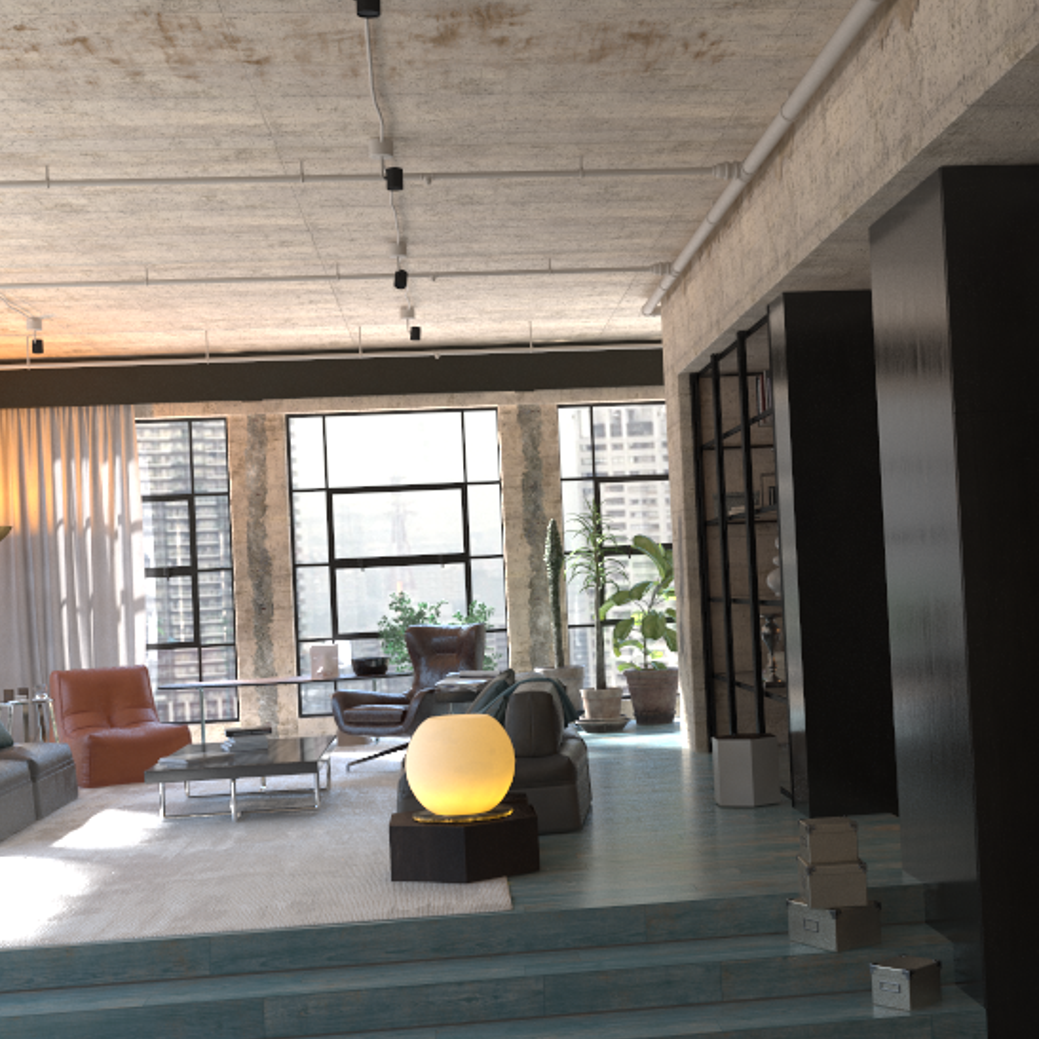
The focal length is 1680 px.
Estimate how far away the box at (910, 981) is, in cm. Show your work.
Opposite edges: (870, 984), (941, 984)
True span ≈ 24.4 cm
Apparent span = 941 - 870 = 71 px
Distance from the camera = focal length * true span / apparent span = 1680 * 24.4 / 71 = 577.4 cm
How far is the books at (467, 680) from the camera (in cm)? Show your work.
Opposite edges: (433, 688), (501, 671)
True span ≈ 42.3 cm
Apparent span = sqrt((501 - 433)^2 + (688 - 671)^2) = 70 px
Distance from the camera = focal length * true span / apparent span = 1680 * 42.3 / 70 = 1015.2 cm
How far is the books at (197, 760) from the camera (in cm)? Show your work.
Opposite edges: (158, 762), (234, 758)
True span ≈ 42.1 cm
Apparent span = sqrt((234 - 158)^2 + (762 - 758)^2) = 76 px
Distance from the camera = focal length * true span / apparent span = 1680 * 42.1 / 76 = 930.6 cm
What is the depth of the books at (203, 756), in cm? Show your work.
Opposite edges: (164, 759), (231, 752)
True span ≈ 37.2 cm
Apparent span = sqrt((231 - 164)^2 + (759 - 752)^2) = 67 px
Distance from the camera = focal length * true span / apparent span = 1680 * 37.2 / 67 = 932.8 cm
